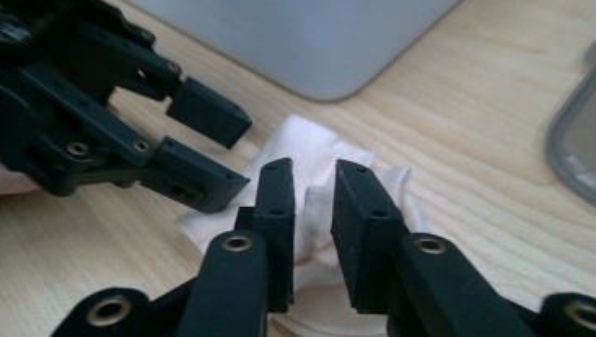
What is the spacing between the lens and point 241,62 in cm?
23.8

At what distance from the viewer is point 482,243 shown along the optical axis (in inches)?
6.31

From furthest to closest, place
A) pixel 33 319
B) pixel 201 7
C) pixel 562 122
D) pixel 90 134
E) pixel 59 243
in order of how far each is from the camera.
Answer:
pixel 201 7
pixel 562 122
pixel 59 243
pixel 33 319
pixel 90 134

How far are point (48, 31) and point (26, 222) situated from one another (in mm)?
104

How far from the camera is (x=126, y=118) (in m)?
0.218

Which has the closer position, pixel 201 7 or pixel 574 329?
pixel 574 329

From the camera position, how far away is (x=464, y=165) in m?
0.186

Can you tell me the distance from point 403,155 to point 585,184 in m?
0.084

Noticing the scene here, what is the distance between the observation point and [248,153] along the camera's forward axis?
0.197 meters

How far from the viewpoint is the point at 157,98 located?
177 millimetres

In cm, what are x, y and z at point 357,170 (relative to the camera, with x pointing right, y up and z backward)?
(1.5, 0.0, -9.3)

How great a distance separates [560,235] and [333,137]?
111 mm

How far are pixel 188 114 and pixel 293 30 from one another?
0.069m

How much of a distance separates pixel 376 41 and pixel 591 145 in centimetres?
12.4

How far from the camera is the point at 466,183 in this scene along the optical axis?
0.180m

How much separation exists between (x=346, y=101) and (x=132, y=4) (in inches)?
8.48

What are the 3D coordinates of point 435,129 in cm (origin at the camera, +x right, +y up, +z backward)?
(7.7, 2.2, -20.2)

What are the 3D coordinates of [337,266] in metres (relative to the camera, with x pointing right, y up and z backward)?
(0.012, -0.030, -0.109)

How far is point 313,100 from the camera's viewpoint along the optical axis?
0.721ft

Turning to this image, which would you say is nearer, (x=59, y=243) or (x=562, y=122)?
(x=59, y=243)

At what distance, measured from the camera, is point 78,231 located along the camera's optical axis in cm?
17.2

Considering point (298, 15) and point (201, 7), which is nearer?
point (298, 15)

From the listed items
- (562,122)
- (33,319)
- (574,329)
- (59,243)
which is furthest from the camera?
(562,122)
